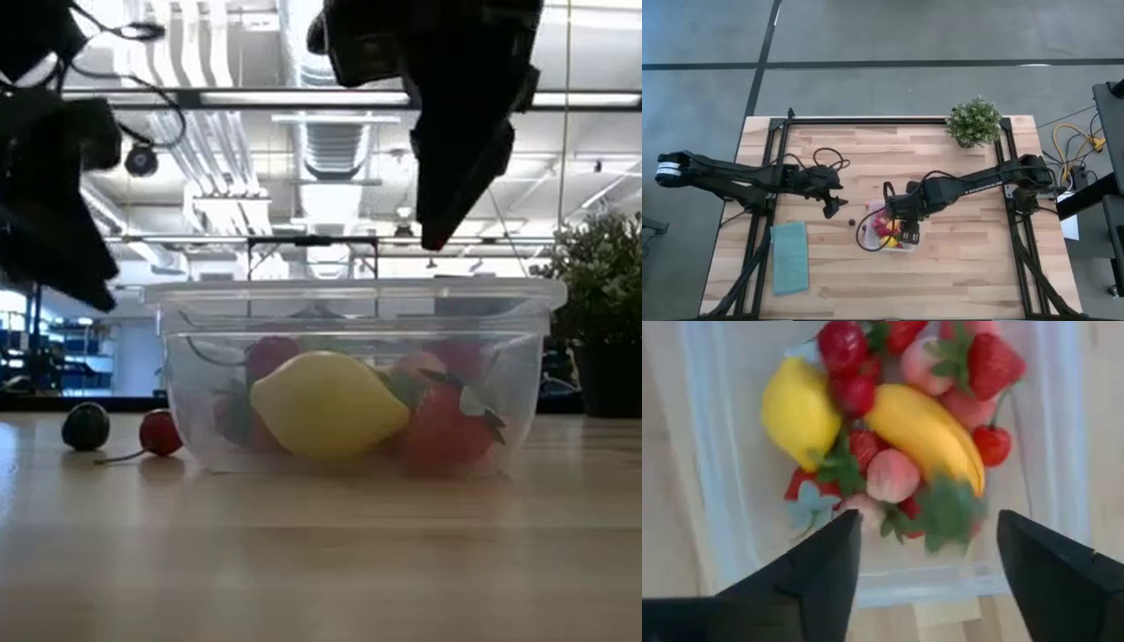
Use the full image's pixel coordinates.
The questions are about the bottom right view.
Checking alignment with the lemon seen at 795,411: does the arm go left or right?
left
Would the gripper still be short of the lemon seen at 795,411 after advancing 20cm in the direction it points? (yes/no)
no
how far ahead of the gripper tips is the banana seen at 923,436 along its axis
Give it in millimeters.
74
